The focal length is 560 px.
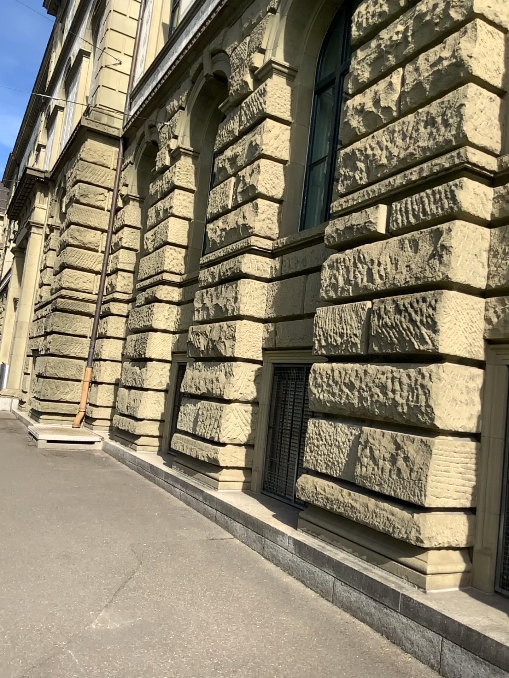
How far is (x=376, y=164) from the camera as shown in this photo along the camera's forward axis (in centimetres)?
489

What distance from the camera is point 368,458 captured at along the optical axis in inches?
168

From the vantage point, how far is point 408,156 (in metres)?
4.55

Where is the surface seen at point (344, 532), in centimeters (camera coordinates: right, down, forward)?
(73, 162, 454)

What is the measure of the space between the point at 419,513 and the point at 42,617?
245cm

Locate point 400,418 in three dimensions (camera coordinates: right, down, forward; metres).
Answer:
(1.06, 0.63, 4.07)

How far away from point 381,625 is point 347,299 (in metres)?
2.47

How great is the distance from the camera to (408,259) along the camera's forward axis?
429 cm

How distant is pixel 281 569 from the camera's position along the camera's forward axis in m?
4.55

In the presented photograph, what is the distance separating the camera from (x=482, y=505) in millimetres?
3830

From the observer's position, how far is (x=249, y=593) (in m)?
4.09

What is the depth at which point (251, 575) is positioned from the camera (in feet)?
14.5

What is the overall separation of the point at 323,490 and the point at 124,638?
6.77 feet

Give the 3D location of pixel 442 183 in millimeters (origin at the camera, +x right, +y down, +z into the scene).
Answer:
(1421, -1120, 4238)

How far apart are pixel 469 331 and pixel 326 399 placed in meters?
1.45

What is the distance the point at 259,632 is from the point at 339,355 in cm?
223

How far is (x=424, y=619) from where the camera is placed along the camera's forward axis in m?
3.45
